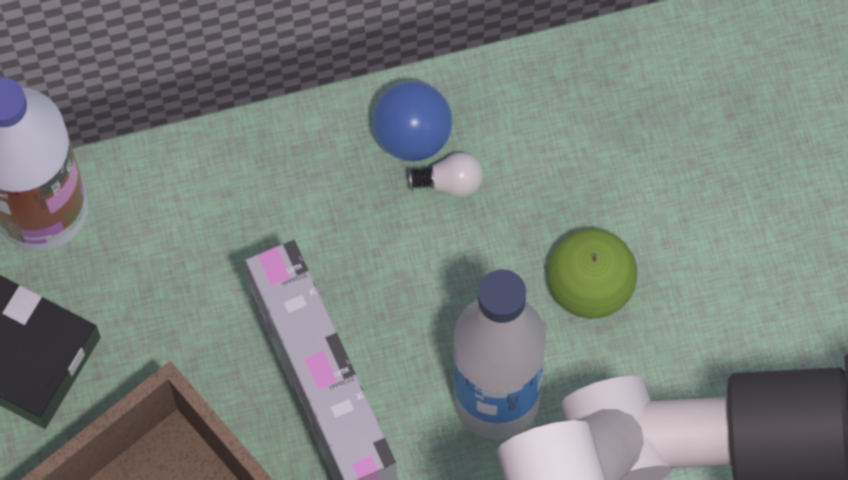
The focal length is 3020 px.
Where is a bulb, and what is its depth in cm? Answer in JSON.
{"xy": [450, 175], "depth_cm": 212.6}
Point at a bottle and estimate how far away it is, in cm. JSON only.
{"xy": [498, 358], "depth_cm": 194.2}
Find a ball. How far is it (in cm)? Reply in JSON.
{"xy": [412, 121], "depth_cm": 211.2}
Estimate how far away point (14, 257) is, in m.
2.138
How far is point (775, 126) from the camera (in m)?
2.167
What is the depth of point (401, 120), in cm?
211.3
